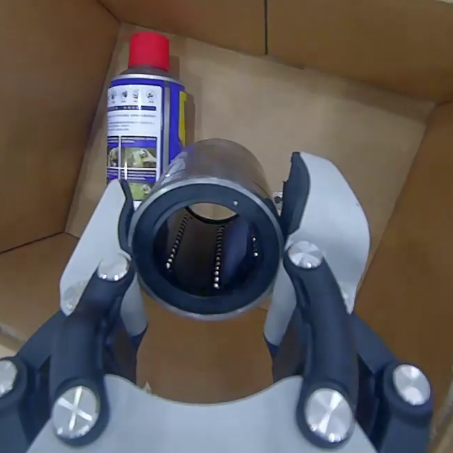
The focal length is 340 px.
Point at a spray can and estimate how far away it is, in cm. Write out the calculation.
Pixel: (137, 123)
Edge pixels: (106, 116), (185, 116)
Apparent size = 185 - 106 = 79 px
Physical size ≈ 5.8 cm
Depth = focal length × physical size / apparent size = 340 × 5.8 / 79 = 25.0 cm
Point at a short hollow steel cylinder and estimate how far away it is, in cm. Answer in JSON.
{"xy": [209, 248], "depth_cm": 12.9}
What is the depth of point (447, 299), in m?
0.175
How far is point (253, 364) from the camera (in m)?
0.229
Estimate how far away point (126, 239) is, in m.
0.107
